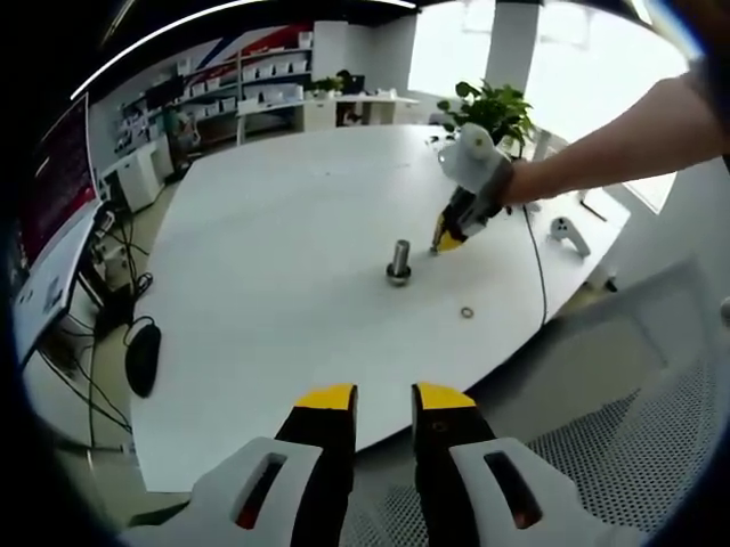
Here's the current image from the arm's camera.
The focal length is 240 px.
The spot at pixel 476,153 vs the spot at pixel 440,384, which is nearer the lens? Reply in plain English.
It looks like the spot at pixel 476,153 is nearer.
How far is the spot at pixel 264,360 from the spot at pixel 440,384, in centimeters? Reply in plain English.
Roughly 21.0 centimeters in a straight line.
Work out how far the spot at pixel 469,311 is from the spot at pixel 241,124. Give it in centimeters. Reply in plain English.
I'd say 329.4 centimeters.
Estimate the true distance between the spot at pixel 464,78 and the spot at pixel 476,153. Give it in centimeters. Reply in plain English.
It's about 364.3 centimeters.
